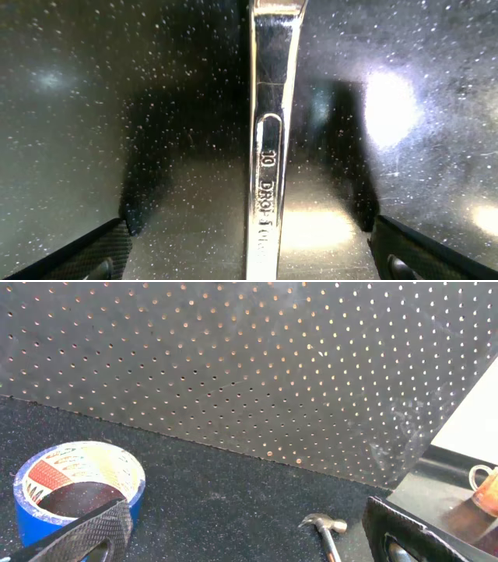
**Question:** What forward advance puts the fingertips level with the hammer at x=325, y=530? Roughly is fine.
**Answer:** Approximately 0.13 m.

**Question:** Along the tool's pointing axis, how far past the tip is the blue tape roll at x=78, y=488? Roughly is fine.
**Answer:** Approximately 0.11 m.

**Question:** Which side would I find the hammer at x=325, y=530 on relative to my fingers, left or right?
**Answer:** Right.

**Question:** Please report the left/right offset of the blue tape roll at x=78, y=488 from the gripper. Roughly is fine.
**Answer:** Left: 0.17 m.

